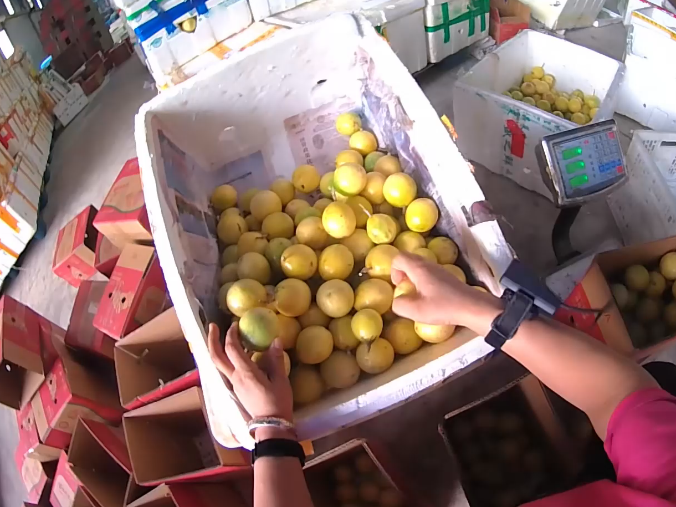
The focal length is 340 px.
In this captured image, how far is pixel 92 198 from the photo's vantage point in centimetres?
161.1

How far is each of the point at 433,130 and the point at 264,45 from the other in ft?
1.037

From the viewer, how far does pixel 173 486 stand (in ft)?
1.709

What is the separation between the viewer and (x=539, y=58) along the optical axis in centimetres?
102.6

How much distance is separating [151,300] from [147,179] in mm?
559

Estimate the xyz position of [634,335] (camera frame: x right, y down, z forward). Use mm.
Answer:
(600, 185, 489)

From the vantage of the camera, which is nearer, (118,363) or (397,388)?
(397,388)

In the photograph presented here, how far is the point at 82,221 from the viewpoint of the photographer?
1.239m

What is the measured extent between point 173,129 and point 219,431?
1.821ft

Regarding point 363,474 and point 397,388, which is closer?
point 397,388

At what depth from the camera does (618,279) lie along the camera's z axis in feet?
1.511

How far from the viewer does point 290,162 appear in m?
0.723

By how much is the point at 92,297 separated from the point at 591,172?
4.956ft

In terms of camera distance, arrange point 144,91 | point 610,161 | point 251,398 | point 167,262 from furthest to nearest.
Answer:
1. point 144,91
2. point 610,161
3. point 167,262
4. point 251,398

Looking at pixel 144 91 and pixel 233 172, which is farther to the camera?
pixel 144 91

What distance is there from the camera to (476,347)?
0.402 metres

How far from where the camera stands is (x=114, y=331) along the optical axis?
2.564 feet

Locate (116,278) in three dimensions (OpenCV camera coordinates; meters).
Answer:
(-0.663, 0.080, 0.858)

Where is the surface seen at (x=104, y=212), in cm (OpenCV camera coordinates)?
(-76.8, -11.6, 91.4)

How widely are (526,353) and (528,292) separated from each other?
6.8 centimetres

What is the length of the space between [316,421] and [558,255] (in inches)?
31.51

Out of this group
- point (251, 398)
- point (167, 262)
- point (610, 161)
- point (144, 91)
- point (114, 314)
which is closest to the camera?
point (251, 398)

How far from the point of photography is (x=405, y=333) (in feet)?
1.607
